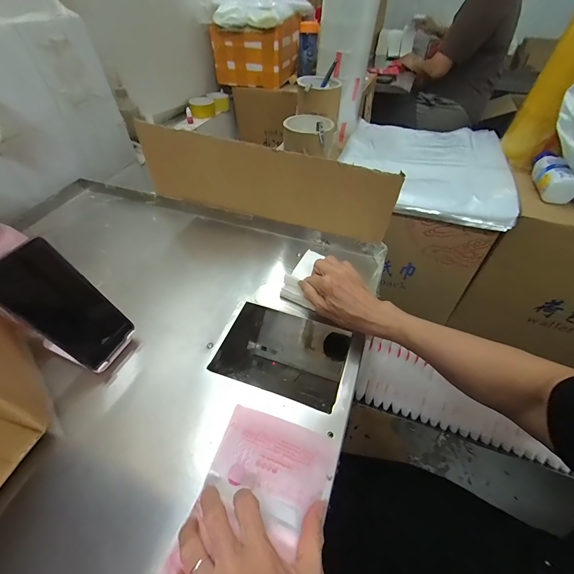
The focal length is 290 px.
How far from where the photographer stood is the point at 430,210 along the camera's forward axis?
54.2 centimetres

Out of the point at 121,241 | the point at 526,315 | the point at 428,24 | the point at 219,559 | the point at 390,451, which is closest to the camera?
the point at 219,559

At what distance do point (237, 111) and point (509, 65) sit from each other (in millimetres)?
1489

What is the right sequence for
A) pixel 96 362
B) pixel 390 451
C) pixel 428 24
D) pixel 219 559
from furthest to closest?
pixel 428 24 → pixel 390 451 → pixel 96 362 → pixel 219 559

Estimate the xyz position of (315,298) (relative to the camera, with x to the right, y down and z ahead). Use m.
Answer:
(0.041, 0.016, 0.408)

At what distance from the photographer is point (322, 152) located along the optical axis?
558mm

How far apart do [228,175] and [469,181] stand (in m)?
0.448

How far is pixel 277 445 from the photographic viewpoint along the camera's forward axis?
0.320 meters

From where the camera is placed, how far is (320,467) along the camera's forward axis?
30.9cm

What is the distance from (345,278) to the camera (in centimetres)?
39.3

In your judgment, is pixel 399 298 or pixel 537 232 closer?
pixel 537 232

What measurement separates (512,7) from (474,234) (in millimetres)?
1175

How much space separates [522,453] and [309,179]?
50.6 centimetres

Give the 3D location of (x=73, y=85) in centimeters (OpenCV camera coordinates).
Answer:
(-45.9, -43.2, 62.1)

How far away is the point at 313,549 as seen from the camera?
9.84 inches

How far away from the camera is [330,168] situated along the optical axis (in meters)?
0.448

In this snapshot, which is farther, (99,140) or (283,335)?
(99,140)

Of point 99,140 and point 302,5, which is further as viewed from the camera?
point 302,5

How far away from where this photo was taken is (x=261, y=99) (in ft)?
3.607

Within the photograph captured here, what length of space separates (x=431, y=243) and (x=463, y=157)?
0.199 m

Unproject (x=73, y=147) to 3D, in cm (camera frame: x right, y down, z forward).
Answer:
(-47.9, -31.3, 64.8)

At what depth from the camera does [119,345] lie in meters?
0.399

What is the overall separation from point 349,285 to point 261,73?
1.055 metres
